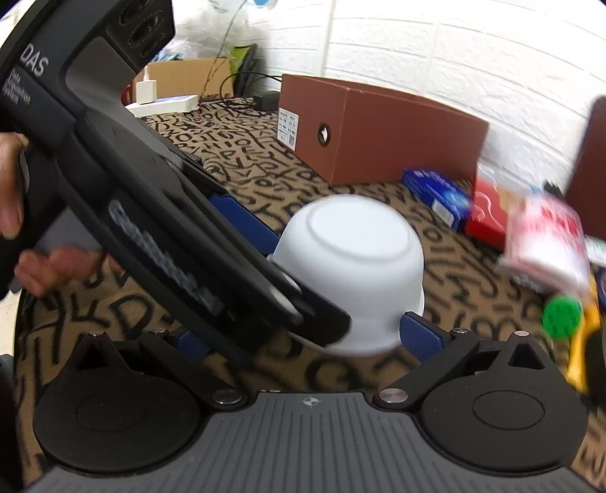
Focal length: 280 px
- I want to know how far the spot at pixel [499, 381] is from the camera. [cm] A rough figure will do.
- 5 cm
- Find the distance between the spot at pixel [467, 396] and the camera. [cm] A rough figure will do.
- 5 cm
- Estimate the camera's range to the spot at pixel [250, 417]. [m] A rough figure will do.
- 0.05 m
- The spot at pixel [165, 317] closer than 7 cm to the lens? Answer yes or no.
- no
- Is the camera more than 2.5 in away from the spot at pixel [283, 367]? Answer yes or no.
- yes
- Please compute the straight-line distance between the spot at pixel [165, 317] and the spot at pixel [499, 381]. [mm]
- 160 mm
